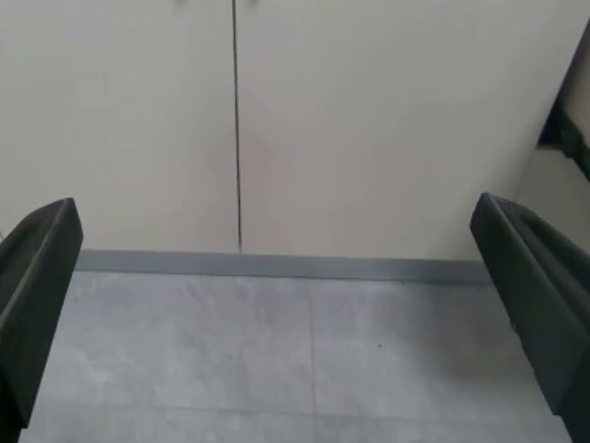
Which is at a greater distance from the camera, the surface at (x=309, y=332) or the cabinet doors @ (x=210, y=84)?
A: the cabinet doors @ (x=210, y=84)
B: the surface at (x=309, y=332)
B
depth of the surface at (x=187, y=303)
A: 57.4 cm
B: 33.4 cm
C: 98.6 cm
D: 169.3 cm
C
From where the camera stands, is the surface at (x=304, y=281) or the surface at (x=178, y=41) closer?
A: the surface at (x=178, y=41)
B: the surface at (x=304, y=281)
A
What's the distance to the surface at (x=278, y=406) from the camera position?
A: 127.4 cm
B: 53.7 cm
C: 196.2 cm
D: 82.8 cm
D
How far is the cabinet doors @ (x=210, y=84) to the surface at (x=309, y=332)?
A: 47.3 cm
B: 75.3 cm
A
